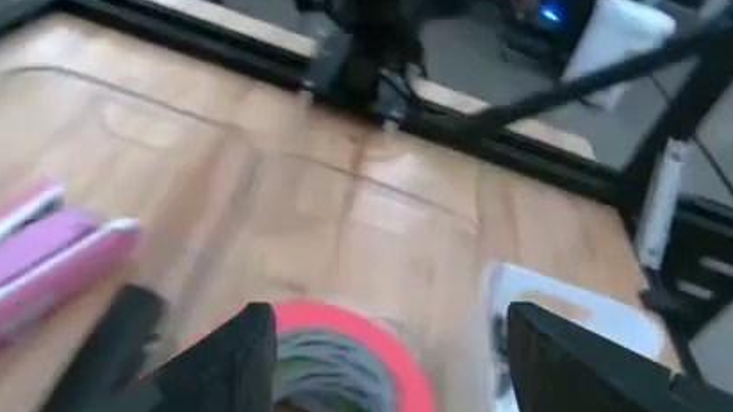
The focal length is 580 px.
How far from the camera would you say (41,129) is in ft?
1.657

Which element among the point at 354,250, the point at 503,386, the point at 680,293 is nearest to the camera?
the point at 503,386

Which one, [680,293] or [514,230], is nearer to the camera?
[514,230]

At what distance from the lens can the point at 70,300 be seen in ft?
1.219

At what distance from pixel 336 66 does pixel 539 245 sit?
31.5 cm

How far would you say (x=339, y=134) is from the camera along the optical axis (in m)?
0.679

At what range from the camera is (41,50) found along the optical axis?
621 mm

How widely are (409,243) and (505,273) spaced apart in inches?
5.38

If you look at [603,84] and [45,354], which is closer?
[45,354]

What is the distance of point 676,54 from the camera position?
668 millimetres

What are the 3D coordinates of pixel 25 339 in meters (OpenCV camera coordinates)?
(-0.206, 0.081, 0.336)

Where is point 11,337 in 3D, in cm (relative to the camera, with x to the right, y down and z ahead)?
(-21.2, 7.9, 33.0)

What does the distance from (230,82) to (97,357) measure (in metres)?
0.474

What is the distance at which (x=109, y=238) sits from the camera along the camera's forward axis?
39.1 centimetres

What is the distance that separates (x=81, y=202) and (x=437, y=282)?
0.992ft

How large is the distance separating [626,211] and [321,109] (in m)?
0.410

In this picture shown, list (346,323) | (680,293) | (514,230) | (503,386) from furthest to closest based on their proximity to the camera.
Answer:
(680,293) > (514,230) > (503,386) > (346,323)

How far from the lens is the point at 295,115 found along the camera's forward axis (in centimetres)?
68.0

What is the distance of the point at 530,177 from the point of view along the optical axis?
2.468 ft

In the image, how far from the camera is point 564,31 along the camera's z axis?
445.7cm

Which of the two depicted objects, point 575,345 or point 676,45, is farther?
point 676,45

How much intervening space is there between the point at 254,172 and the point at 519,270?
0.271m

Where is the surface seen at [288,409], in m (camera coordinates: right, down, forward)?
(-0.048, 0.124, 0.345)
